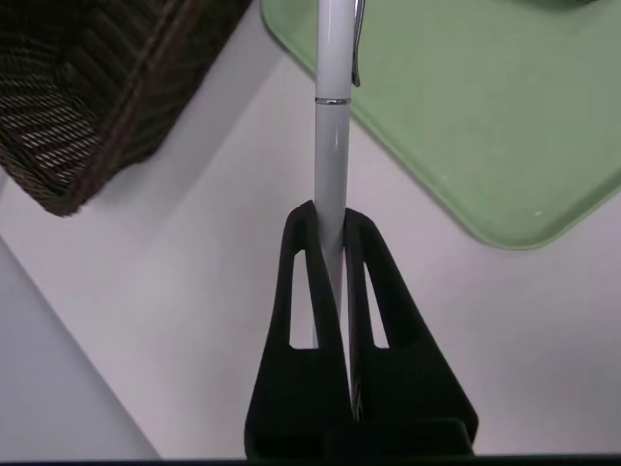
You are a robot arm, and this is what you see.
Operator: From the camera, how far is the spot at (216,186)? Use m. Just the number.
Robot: 0.368
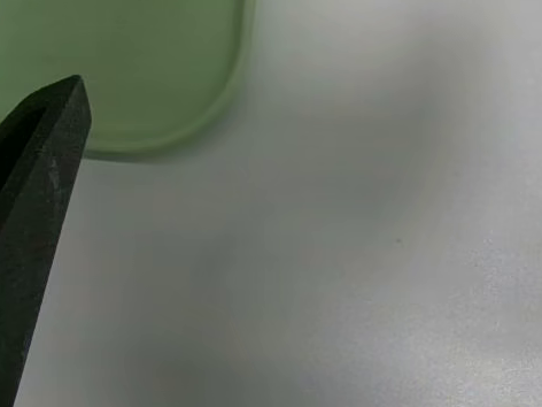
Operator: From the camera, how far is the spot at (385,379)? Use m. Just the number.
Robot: 0.221
